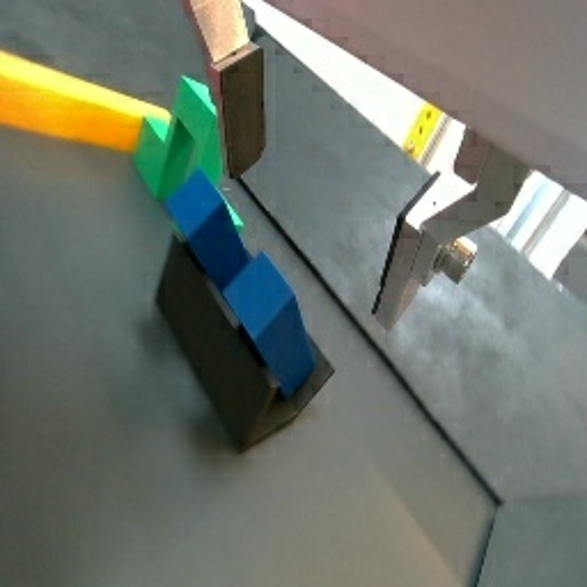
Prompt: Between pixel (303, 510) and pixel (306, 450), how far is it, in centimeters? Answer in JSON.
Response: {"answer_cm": 3.9}

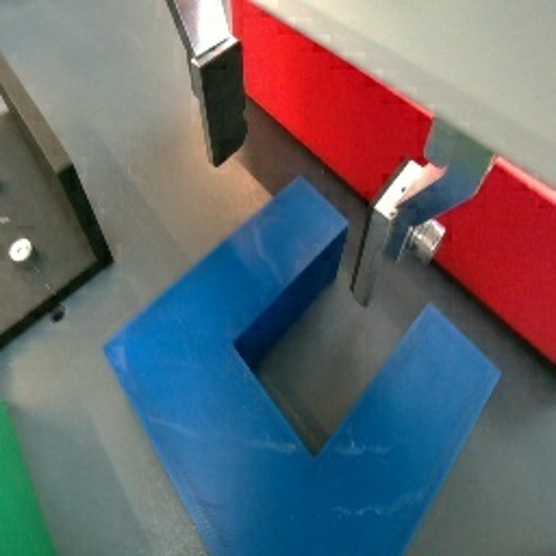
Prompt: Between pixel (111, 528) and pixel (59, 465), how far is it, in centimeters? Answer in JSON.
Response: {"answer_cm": 2.9}

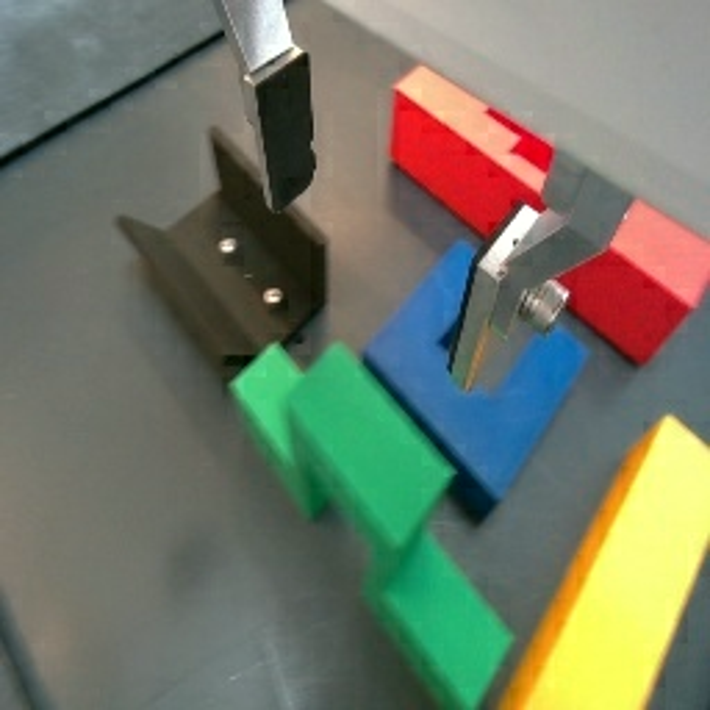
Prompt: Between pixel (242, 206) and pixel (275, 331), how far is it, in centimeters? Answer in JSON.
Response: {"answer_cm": 8.4}

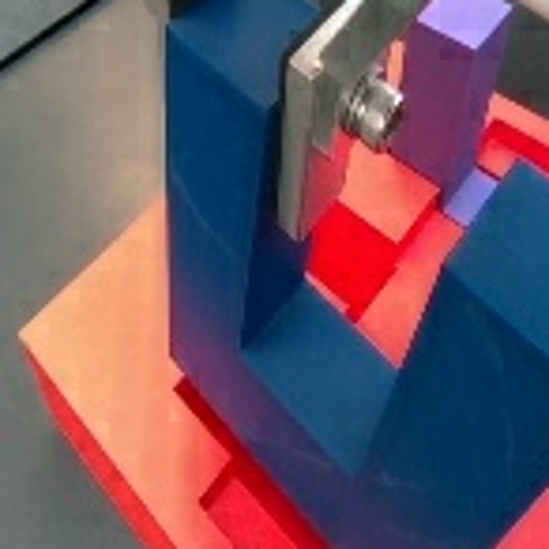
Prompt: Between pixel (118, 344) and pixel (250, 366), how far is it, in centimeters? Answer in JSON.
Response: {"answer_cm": 7.8}

